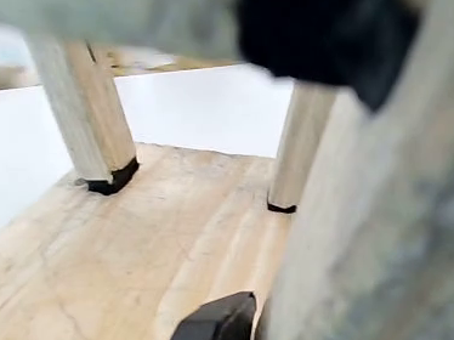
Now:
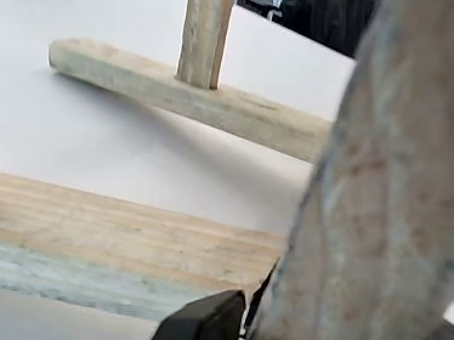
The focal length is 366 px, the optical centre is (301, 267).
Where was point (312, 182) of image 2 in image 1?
moved
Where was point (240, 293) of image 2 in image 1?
on the gripper
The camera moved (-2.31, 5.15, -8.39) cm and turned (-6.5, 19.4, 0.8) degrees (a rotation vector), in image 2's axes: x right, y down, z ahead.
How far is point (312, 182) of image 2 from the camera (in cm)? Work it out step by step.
In image 1: it moved, so can't triangulate
Depth ≈ 6.1 cm
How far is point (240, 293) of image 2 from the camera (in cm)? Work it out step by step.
In image 1: it moves with the camera, so can't triangulate
Depth ≈ 8.3 cm
